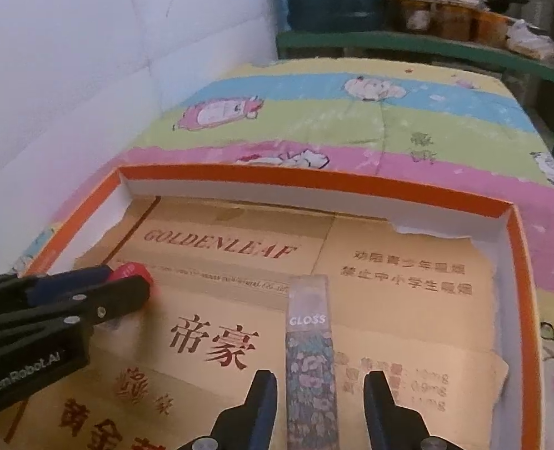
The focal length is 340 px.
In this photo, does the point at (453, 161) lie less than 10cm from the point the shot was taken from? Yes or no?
no

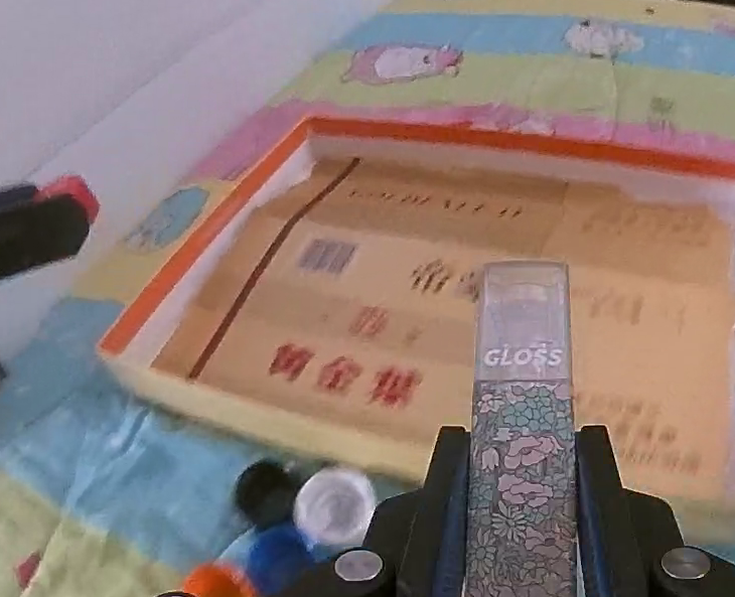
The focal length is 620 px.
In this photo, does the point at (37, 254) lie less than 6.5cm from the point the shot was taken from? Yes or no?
no

